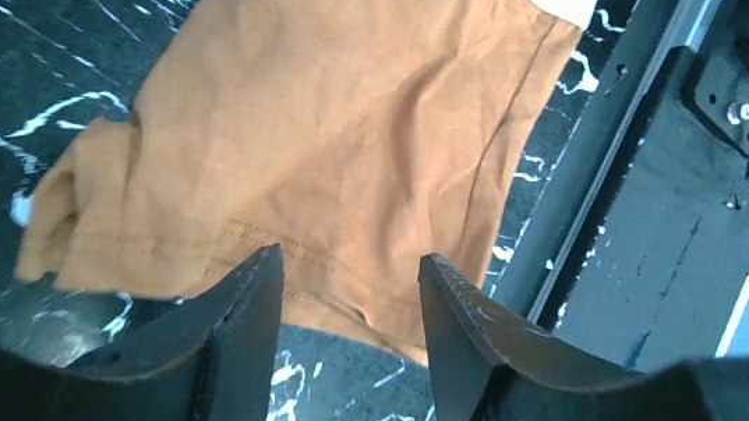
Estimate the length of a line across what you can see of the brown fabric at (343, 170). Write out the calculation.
Physical span ≈ 16.0 cm
Edge pixels: (179, 34), (478, 281)
Span in pixels = √((478 - 179)² + (281 - 34)²) = 388 px
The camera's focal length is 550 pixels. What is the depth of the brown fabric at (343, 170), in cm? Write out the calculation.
Distance from the camera = focal length · physical span / span in pixels = 550 · 16.0 / 388 = 22.7 cm
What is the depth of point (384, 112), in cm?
22.9
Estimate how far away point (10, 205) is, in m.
0.20
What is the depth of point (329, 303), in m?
0.23
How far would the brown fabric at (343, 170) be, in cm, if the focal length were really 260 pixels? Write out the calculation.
Distance from the camera = focal length · physical span / span in pixels = 260 · 16.0 / 388 = 10.7 cm
